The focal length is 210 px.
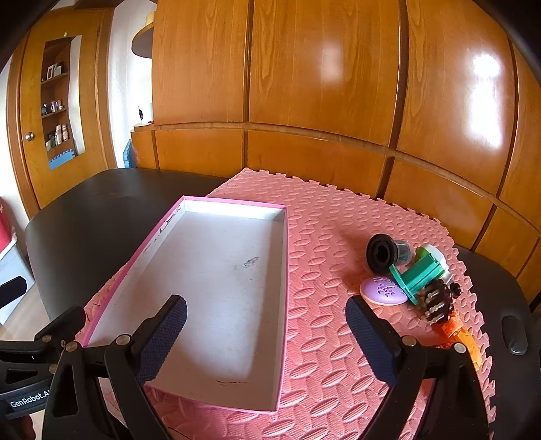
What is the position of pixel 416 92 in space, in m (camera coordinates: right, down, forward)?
(0.340, -0.325, 0.290)

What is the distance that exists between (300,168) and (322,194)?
10.7 cm

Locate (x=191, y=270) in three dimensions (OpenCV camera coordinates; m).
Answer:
(-0.095, 0.043, 0.251)

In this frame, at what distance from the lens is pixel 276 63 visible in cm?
37.4

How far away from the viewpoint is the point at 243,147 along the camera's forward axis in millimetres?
540

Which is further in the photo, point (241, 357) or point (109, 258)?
point (109, 258)

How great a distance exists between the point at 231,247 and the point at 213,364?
165mm

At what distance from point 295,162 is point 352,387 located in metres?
0.496

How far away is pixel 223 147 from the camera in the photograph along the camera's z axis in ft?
1.841

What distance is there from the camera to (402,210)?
438mm

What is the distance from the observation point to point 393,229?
14.45 inches

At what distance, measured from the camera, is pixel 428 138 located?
338 millimetres

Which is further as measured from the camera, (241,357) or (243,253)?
(243,253)

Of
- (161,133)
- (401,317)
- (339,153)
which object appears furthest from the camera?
(161,133)

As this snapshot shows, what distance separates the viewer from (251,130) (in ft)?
1.656

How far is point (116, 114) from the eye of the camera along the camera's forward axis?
48.41 inches

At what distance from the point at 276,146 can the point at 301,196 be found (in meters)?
0.167

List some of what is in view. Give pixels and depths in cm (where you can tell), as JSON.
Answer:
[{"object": "black round cap", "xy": [382, 252], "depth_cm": 26.4}, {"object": "orange toy", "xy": [455, 327]}, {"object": "dark brown toy", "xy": [436, 303], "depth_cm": 18.0}, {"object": "black table", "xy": [88, 217], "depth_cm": 40.3}, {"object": "pink foam mat", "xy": [331, 230], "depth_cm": 34.9}, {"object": "lilac oval disc", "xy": [382, 291], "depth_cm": 21.4}]
